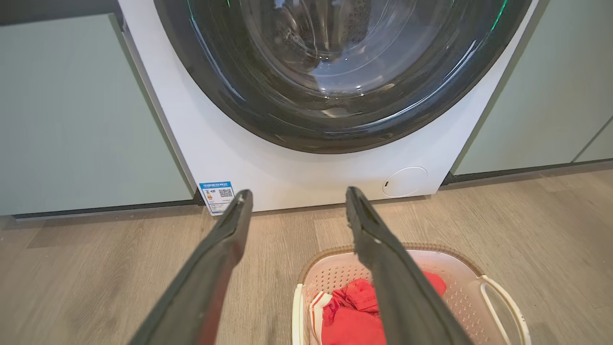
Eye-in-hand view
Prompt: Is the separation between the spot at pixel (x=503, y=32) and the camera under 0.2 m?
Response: No

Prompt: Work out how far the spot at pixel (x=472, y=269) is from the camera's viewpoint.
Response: 0.363 m

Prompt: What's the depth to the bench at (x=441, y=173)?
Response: No bench visible

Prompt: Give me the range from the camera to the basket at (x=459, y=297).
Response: 0.377 m

